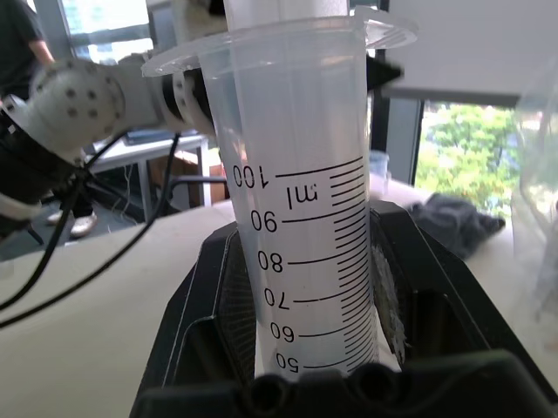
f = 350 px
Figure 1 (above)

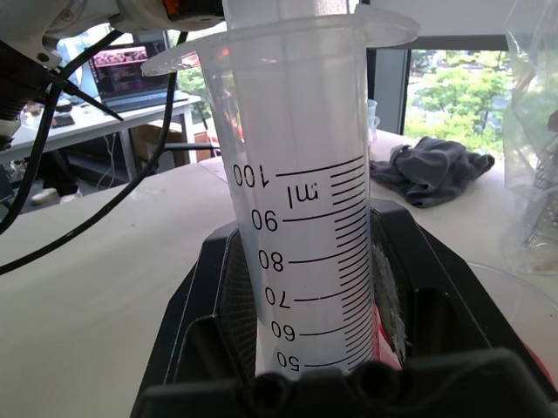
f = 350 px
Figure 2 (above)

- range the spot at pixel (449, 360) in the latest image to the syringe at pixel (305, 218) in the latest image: 3.7 centimetres
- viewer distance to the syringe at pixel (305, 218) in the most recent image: 7.4 centimetres
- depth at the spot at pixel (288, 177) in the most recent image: 7.2 centimetres
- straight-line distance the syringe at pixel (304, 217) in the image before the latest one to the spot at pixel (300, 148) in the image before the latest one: 1.5 centimetres
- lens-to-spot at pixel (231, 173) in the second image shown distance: 7.8 centimetres
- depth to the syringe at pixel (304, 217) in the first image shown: 7.5 centimetres
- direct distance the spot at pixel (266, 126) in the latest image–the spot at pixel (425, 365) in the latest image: 5.4 centimetres
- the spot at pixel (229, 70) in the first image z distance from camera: 7.1 centimetres
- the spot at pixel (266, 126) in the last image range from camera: 7.0 centimetres
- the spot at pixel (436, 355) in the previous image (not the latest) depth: 6.5 centimetres
